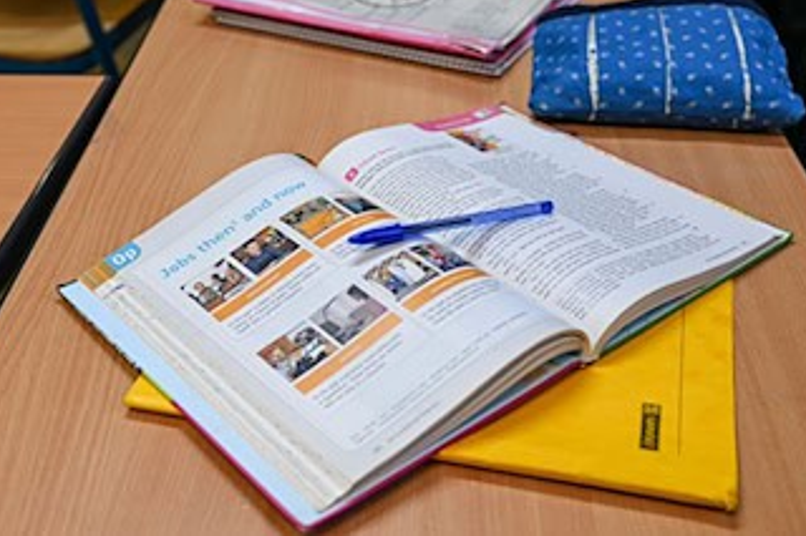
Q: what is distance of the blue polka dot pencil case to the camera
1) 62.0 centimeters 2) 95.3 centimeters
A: 2) 95.3 centimeters
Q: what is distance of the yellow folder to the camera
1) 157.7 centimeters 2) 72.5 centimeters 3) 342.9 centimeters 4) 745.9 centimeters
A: 2) 72.5 centimeters
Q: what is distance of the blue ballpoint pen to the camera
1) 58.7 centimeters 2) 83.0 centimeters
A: 2) 83.0 centimeters
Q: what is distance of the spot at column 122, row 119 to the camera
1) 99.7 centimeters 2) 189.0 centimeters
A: 1) 99.7 centimeters
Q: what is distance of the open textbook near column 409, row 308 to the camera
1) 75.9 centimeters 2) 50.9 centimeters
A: 1) 75.9 centimeters
